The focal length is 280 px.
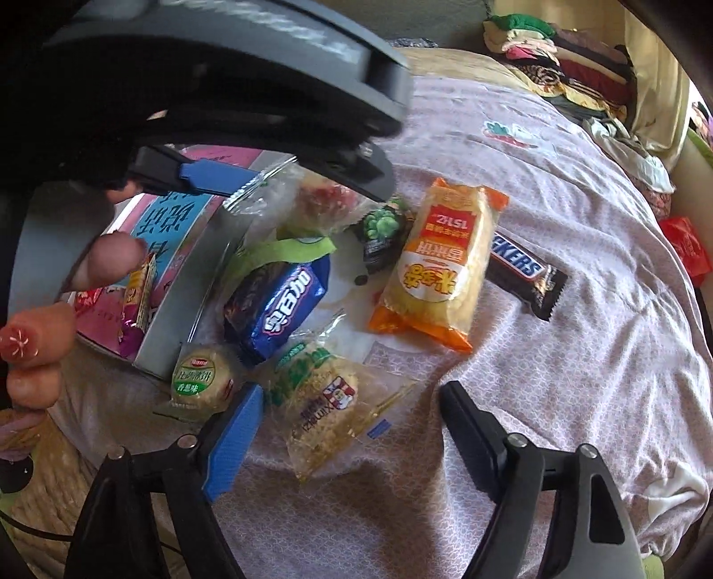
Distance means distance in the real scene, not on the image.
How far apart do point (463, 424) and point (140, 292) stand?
0.214m

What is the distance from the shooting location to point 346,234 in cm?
17.3

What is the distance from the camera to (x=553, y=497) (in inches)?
3.14

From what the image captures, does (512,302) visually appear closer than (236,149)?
Yes

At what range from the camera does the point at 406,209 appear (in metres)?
0.163

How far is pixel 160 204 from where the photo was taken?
24.2cm

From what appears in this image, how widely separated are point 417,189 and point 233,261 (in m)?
0.132

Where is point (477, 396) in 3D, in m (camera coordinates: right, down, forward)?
(0.058, 0.039, 0.113)

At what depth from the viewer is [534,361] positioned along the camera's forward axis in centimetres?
11.9

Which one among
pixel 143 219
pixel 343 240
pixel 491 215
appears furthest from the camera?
pixel 143 219

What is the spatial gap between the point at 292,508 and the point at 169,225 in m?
0.260

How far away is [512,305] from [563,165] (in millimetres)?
204

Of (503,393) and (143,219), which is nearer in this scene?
(503,393)

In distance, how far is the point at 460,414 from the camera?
0.279 ft

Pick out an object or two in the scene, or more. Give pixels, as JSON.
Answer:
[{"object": "clear rice-cracker bag", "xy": [325, 401]}]

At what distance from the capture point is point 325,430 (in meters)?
0.099

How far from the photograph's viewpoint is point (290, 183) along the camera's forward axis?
5.05 inches

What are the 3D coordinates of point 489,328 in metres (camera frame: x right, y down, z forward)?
(0.070, 0.008, 0.129)
